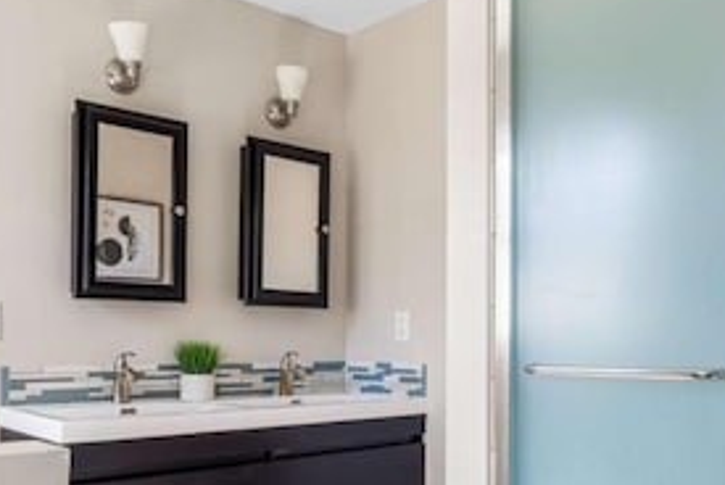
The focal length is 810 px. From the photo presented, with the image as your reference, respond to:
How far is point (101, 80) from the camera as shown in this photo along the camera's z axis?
2911mm

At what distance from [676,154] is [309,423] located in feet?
5.30

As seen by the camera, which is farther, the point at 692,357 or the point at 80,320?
the point at 80,320

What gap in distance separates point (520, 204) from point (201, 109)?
1736 mm

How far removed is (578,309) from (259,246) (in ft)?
5.77

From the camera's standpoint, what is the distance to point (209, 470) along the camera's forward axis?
2423 mm

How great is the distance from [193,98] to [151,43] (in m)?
0.23

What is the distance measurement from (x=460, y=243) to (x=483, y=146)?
0.21 metres

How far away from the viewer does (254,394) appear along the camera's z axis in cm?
312

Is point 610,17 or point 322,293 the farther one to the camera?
point 322,293

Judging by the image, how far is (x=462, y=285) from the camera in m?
1.76

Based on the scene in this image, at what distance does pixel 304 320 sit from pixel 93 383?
886mm

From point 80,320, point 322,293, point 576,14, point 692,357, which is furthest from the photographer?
point 322,293

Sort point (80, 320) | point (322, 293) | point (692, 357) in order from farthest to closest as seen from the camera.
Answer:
point (322, 293) → point (80, 320) → point (692, 357)

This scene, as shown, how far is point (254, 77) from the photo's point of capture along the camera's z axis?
3275 millimetres

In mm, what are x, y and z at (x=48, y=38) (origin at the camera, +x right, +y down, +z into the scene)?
(-996, -637, 2815)

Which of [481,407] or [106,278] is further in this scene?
[106,278]

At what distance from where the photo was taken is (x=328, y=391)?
334cm

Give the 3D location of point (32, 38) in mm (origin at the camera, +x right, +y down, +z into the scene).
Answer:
(-1031, -627, 2779)

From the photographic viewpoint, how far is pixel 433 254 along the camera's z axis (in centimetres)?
308

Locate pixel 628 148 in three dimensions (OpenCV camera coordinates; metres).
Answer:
(0.50, -0.17, 1.52)

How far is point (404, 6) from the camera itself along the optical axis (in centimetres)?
328

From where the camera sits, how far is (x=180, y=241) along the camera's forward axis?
294cm
